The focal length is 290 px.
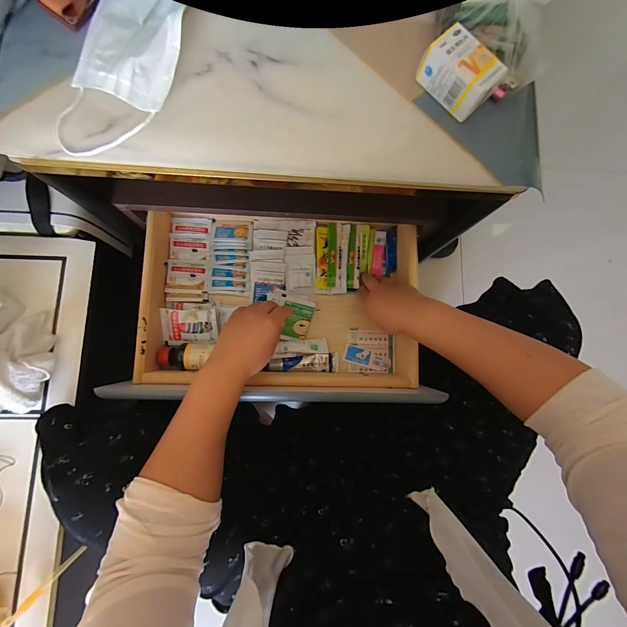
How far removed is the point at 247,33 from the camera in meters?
0.291

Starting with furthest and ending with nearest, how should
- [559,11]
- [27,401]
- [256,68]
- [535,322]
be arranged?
[559,11]
[535,322]
[27,401]
[256,68]

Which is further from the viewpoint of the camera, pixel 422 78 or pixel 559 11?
pixel 559 11

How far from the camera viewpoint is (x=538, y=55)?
5.239 feet

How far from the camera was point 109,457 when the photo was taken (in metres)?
0.320

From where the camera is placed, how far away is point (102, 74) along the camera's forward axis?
258mm

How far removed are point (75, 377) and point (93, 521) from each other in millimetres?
173

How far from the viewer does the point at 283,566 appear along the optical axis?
36.9 cm

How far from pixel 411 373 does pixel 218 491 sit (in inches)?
11.74

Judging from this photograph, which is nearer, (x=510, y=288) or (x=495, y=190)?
(x=495, y=190)

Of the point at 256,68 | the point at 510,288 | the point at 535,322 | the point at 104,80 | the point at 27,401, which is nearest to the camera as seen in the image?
the point at 104,80

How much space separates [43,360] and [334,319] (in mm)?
393

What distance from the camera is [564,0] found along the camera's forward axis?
1.443 metres

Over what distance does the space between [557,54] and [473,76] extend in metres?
2.032

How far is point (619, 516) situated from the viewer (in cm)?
20.4

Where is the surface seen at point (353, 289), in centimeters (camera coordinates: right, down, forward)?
(6.9, -4.1, 49.9)

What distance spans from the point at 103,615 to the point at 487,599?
0.292 metres

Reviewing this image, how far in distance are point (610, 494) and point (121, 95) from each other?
509 millimetres

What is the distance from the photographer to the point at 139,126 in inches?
10.64

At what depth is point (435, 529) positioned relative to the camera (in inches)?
11.33

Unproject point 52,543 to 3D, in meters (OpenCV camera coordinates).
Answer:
(-0.318, 0.280, 0.357)

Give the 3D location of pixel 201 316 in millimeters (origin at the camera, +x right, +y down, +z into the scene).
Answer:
(-178, 5, 465)

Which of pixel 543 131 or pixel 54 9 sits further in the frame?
pixel 543 131
